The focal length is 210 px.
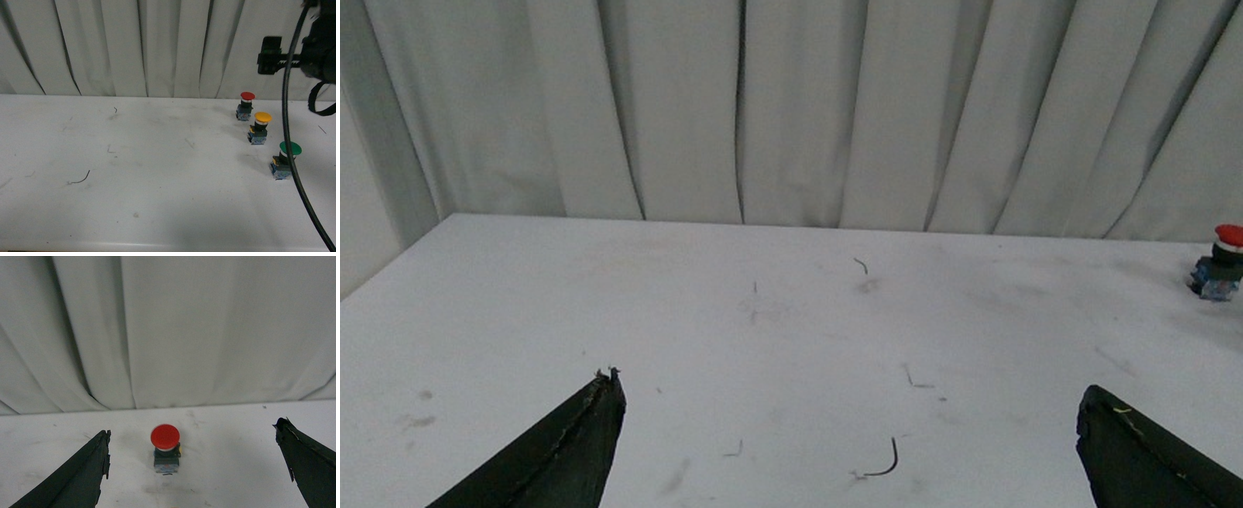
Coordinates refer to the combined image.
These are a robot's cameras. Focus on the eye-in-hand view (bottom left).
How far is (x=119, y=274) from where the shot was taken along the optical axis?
21.4cm

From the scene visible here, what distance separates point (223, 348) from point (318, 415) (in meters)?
0.245

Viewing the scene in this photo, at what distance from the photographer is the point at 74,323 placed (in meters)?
0.246

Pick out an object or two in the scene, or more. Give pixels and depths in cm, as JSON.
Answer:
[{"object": "red button", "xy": [165, 447], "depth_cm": 25.8}]

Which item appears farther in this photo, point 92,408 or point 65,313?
point 92,408

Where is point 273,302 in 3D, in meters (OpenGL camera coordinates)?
(0.127, 0.099, -0.249)

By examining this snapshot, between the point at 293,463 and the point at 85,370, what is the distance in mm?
283

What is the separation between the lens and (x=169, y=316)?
25.0 centimetres

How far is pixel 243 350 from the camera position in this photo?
0.301 m

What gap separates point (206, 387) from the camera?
0.357 m

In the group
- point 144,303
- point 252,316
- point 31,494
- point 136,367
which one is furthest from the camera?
point 136,367

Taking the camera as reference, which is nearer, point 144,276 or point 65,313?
point 144,276

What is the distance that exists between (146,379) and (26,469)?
228mm

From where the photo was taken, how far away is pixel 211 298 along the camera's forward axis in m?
0.239

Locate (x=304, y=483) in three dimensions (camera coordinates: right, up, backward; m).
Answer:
(0.055, -0.040, -0.084)

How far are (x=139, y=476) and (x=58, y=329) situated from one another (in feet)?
0.744

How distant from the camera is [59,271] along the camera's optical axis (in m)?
0.204

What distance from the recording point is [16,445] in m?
0.346
